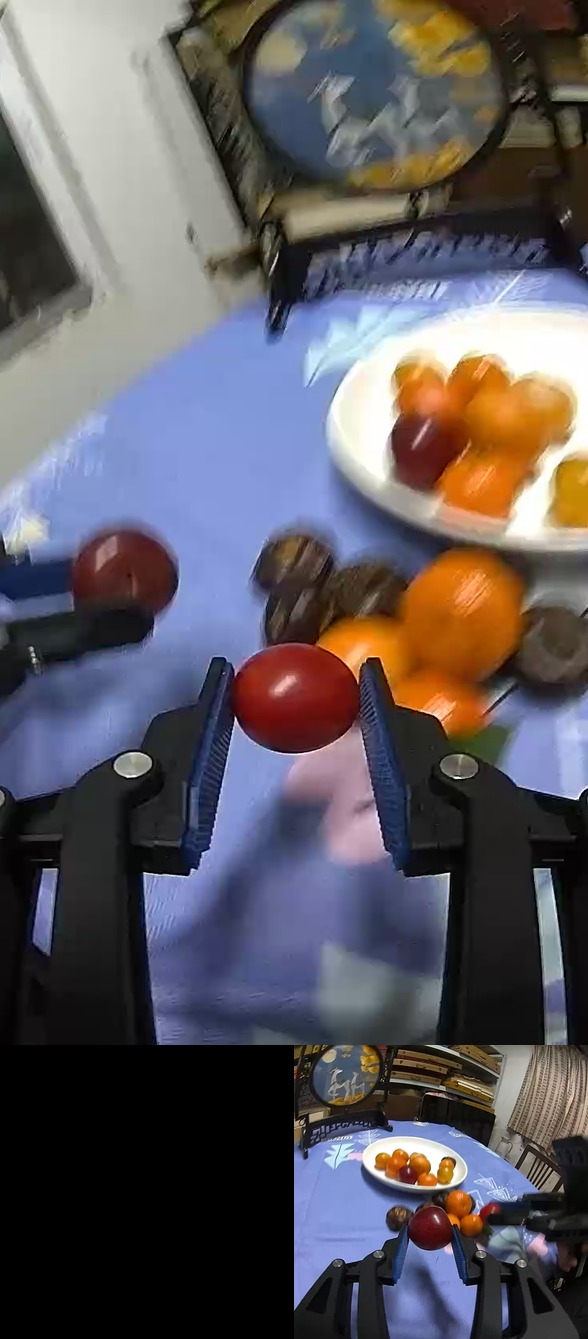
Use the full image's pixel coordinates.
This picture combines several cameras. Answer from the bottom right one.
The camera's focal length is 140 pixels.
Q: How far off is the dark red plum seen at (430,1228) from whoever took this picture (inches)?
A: 4.0
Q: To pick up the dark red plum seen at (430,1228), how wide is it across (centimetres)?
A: 3.6
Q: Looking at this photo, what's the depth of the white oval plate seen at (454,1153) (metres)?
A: 0.392
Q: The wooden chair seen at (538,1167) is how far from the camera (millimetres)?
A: 700
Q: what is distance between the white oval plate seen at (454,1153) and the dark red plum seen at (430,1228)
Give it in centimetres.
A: 33.2
